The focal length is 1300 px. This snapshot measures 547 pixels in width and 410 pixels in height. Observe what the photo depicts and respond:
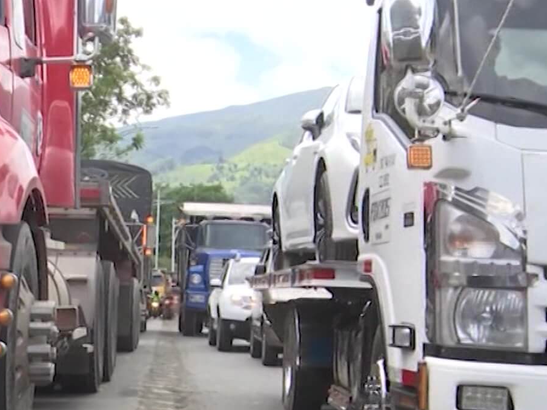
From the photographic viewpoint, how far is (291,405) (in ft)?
31.6

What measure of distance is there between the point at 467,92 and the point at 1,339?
7.52ft

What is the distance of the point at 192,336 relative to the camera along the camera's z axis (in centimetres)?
2689

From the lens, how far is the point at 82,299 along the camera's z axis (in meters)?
10.5

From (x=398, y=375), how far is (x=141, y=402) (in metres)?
5.14

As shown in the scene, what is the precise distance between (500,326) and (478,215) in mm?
438

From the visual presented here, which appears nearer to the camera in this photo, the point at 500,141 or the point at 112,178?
the point at 500,141

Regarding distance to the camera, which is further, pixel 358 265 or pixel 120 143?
pixel 120 143

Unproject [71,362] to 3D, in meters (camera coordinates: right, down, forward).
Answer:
(-1.62, 1.26, 10.33)

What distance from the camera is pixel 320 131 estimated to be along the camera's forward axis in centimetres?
917

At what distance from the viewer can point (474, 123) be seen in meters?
5.31

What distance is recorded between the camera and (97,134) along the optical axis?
3562cm

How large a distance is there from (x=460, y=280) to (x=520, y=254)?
251 mm

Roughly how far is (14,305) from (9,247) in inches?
11.1

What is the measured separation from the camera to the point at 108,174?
22476mm

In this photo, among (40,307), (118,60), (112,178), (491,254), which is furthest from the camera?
(118,60)

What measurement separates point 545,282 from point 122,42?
103 feet

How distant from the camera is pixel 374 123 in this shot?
6524 mm

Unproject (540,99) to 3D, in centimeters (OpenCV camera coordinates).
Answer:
(109, -43, 538)

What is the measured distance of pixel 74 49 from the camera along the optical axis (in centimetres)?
865

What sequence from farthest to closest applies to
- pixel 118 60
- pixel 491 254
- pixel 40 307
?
pixel 118 60, pixel 40 307, pixel 491 254

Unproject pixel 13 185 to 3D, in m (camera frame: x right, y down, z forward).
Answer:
(-1.17, -0.09, 5.79)

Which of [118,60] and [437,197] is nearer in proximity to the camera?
[437,197]
